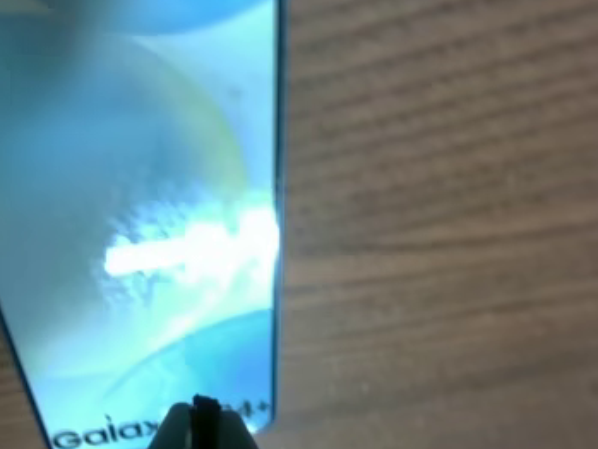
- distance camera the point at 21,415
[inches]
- Looks like 6.4 inches.
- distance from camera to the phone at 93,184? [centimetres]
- About 11.9 centimetres.
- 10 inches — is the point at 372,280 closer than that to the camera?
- Yes
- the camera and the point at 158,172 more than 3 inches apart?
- Yes
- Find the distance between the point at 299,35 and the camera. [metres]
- 0.127 metres, roughly.
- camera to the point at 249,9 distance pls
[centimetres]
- It's 11.0 centimetres away.
